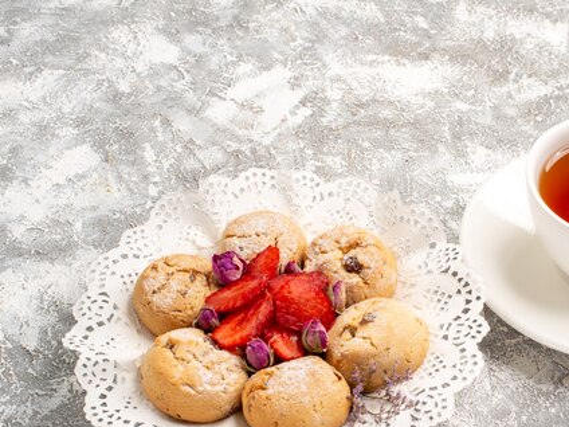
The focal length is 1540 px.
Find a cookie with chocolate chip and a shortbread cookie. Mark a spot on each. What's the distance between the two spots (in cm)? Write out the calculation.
Cookie with chocolate chip: pixel (377, 343), depth ~ 72.9 cm
Shortbread cookie: pixel (297, 400), depth ~ 70.4 cm
Offset across the image ~ 4.4 cm
Depth offset = 72.9 - 70.4 = 2.5 cm
Straight-line distance = sqrt(offset across the image**2 + depth offset**2) = sqrt(4.4**2 + 2.5**2) = 5.1 cm
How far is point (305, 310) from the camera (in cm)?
74.7
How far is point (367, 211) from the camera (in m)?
0.81
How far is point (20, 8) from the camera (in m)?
0.98
